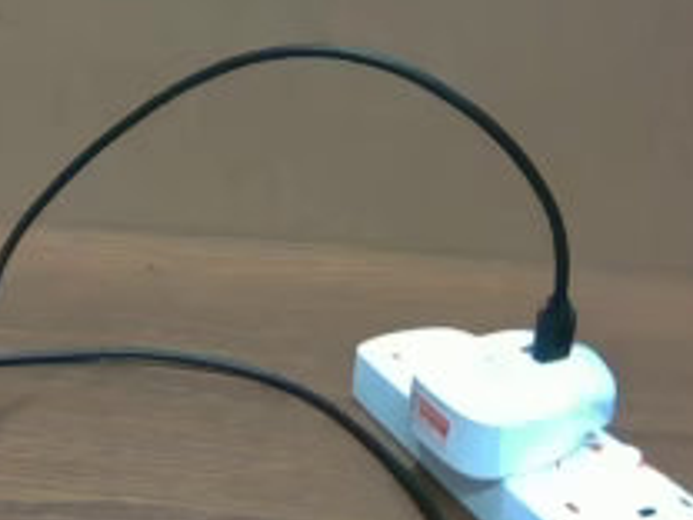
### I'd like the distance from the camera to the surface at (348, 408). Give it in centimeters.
48.3cm

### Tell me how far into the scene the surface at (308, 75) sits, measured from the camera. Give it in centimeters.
60.3cm

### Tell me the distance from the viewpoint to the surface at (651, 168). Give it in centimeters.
63.4cm

